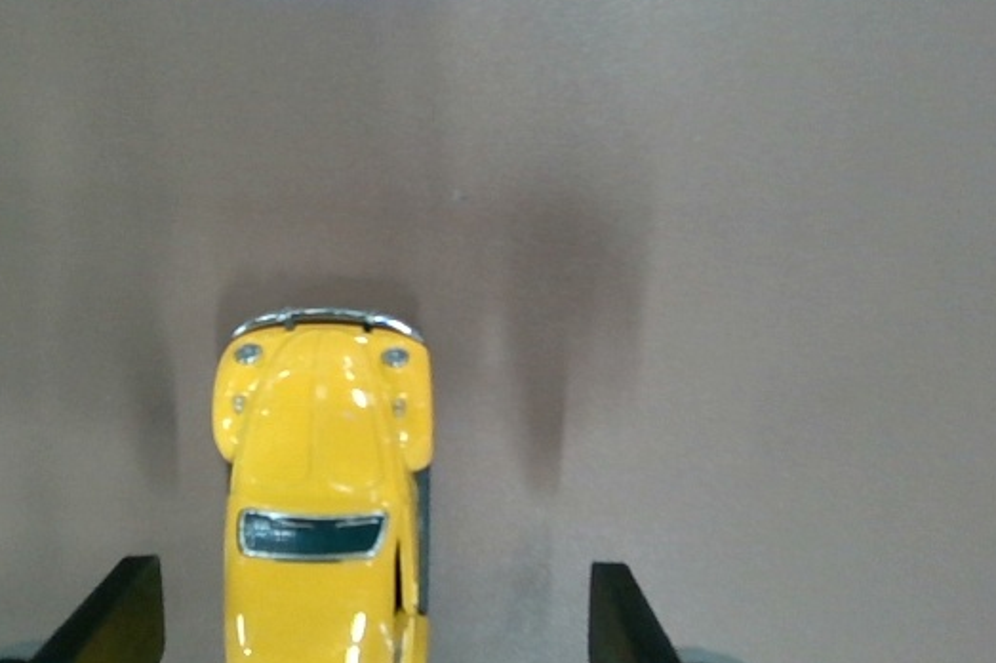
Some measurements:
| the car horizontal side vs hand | left |
